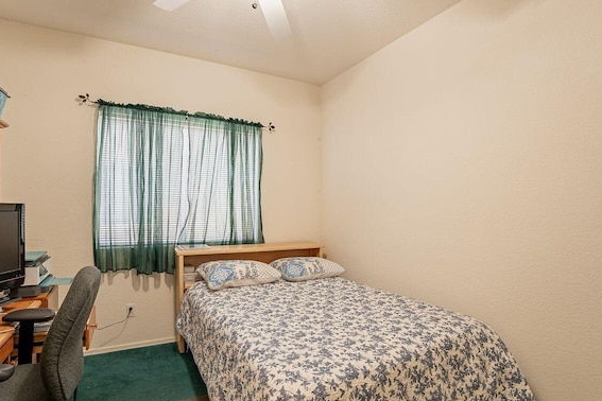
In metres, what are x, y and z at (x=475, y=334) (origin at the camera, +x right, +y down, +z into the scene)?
(0.98, 0.76, 1.80)

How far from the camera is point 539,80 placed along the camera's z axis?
1868 millimetres

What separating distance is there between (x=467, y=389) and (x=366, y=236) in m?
1.59

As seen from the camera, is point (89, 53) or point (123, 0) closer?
point (123, 0)

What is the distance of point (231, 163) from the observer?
129 inches

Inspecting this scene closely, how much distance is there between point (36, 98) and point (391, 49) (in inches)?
117

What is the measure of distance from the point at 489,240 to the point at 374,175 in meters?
1.20

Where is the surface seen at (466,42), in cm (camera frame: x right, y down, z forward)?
(115, -109, 226)

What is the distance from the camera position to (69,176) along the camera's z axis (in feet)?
8.80

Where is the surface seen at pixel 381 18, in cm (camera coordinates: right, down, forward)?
(61, -138, 249)

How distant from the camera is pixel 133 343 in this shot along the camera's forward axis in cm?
288

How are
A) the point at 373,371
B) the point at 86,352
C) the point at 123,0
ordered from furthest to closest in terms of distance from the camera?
the point at 86,352 → the point at 123,0 → the point at 373,371

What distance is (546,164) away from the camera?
183 centimetres

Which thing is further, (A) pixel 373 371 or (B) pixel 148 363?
(B) pixel 148 363

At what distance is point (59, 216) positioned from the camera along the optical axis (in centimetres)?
265

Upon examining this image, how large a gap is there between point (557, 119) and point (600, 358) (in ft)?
4.11

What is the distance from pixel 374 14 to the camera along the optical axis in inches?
96.0

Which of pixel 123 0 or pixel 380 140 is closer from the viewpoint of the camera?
pixel 123 0

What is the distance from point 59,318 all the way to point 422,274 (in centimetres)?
230

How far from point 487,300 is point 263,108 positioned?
2.71 metres

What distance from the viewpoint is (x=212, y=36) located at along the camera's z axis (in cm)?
275

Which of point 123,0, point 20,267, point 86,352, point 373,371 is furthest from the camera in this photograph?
point 86,352

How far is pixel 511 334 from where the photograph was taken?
1952 millimetres
